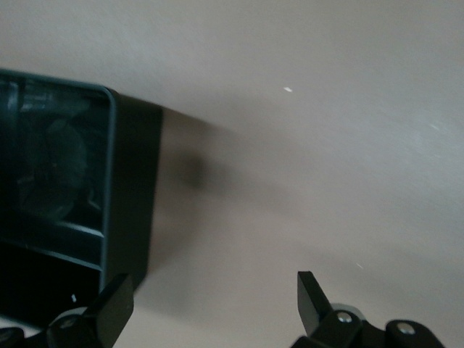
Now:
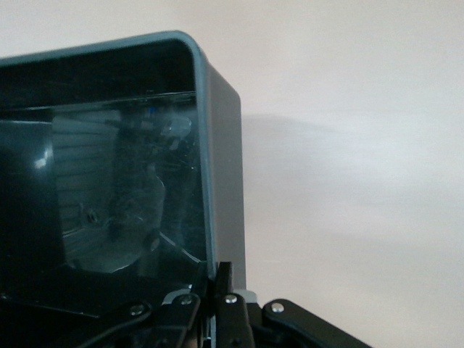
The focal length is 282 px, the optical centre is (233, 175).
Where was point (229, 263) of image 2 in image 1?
on the gripper
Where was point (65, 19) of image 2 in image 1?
out of view
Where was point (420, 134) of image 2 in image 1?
out of view
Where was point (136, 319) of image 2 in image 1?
on the gripper
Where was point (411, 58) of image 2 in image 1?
out of view
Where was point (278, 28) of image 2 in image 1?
out of view
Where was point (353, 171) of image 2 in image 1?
out of view
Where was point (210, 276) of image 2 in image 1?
on the gripper
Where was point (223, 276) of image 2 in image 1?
on the gripper
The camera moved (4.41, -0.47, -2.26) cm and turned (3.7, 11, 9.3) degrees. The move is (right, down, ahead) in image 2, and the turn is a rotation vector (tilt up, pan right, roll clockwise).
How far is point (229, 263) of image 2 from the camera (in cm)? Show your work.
Match in image 1: it moves with the camera, so can't triangulate
Estimated depth ≈ 15.5 cm
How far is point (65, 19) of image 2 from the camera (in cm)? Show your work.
Match in image 1: out of view, so can't triangulate
Estimated depth ≈ 29.2 cm
